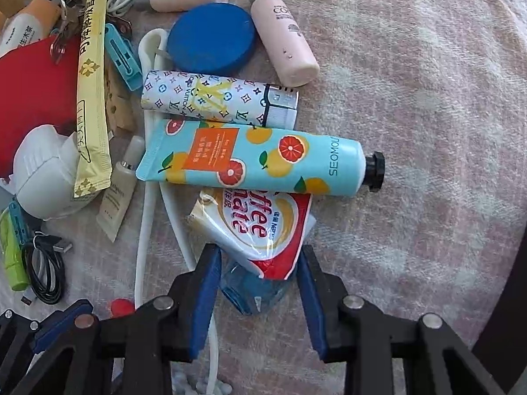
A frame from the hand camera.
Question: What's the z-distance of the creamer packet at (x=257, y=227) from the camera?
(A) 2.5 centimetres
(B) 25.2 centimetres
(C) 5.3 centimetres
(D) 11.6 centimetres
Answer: D

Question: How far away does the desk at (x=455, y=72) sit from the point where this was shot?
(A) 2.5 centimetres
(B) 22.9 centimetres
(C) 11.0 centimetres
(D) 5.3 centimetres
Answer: C

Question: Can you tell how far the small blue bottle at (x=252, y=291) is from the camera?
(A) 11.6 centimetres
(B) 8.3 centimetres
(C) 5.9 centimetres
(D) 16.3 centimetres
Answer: A

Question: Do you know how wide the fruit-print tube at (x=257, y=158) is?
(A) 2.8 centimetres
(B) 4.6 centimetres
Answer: A

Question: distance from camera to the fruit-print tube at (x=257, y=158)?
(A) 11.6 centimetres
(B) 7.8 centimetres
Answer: A

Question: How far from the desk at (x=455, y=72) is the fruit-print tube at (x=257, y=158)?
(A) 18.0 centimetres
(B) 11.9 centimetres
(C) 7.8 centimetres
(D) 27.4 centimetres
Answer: B

